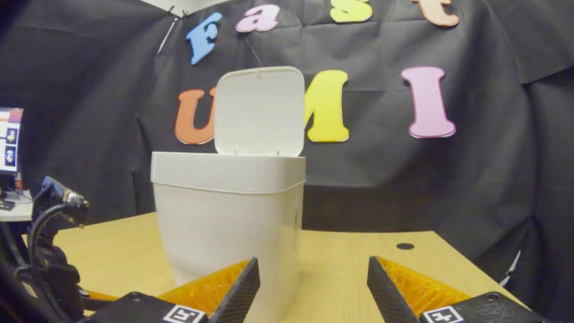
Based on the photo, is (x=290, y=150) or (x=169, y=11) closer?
(x=290, y=150)

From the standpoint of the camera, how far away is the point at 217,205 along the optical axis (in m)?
0.250

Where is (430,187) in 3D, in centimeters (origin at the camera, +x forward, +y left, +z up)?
(64.3, -47.0, -9.8)

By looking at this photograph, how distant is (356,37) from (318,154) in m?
0.561

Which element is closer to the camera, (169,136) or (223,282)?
(223,282)

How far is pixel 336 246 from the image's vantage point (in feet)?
1.992

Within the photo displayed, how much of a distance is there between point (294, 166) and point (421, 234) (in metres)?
0.594

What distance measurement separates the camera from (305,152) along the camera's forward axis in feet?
2.655

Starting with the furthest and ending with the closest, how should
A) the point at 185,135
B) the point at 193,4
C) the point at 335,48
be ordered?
the point at 193,4 > the point at 185,135 > the point at 335,48

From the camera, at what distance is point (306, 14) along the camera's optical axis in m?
0.850

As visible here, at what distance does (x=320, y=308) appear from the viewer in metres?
0.315

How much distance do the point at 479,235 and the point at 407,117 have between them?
55.7cm

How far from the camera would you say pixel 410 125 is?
670 millimetres

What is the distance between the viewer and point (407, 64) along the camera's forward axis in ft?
2.241

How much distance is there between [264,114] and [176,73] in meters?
0.942

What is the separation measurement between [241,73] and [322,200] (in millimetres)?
539

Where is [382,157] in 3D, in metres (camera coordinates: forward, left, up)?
(0.707, -0.313, 0.015)

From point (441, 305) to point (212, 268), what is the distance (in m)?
0.279

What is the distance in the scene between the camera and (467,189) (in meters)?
0.585

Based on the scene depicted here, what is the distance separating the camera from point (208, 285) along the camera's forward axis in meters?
0.108

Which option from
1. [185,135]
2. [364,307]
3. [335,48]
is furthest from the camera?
[185,135]

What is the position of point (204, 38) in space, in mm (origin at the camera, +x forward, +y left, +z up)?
(1033, 478, 753)

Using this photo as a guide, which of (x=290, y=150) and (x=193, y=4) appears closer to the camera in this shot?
(x=290, y=150)
